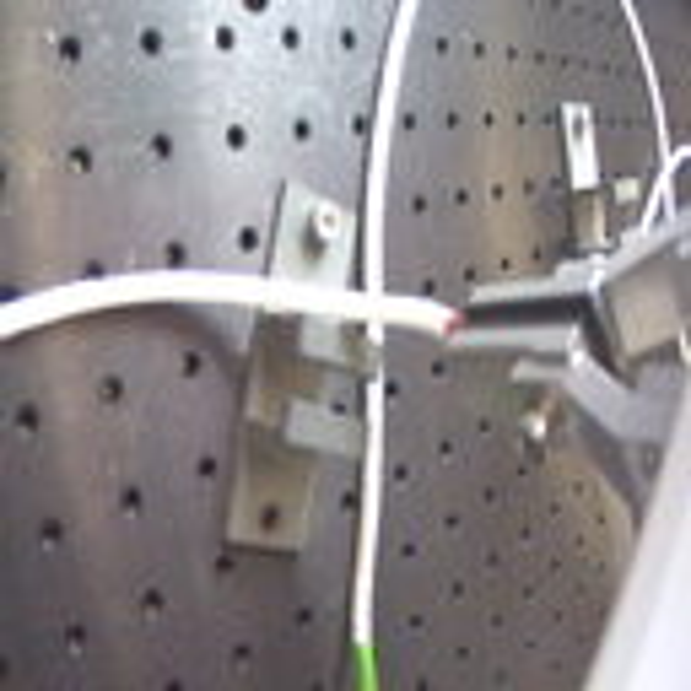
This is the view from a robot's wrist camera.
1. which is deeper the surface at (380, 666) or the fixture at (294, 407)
I think the surface at (380, 666).
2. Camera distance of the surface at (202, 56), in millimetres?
The surface at (202, 56) sits about 153 millimetres away.
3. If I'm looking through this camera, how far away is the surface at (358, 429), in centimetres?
Roughly 15.7 centimetres.
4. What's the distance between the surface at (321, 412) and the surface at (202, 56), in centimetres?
~8.4 centimetres
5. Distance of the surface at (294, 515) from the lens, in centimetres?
Around 17.1 centimetres.
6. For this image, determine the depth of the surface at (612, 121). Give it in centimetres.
29.9 centimetres, roughly.
